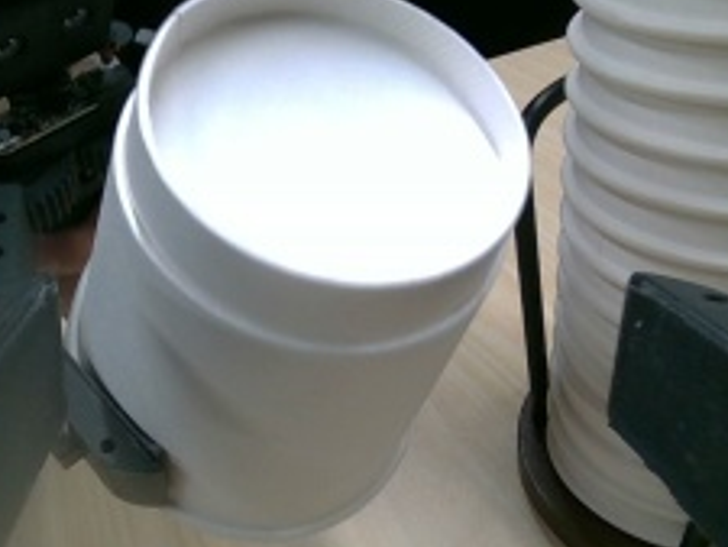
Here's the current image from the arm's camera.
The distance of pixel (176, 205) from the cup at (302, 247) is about 0.7 inches.
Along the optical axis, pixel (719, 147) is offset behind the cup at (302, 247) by 2.1 inches.
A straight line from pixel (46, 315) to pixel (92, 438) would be 2.2 inches long.
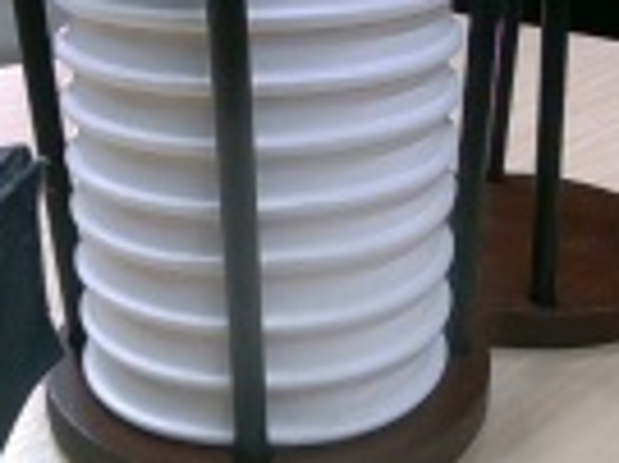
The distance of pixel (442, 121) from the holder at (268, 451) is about 3.0 inches.
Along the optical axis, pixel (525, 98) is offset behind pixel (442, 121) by 11.2 inches.
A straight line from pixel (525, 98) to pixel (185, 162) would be 13.3 inches long.
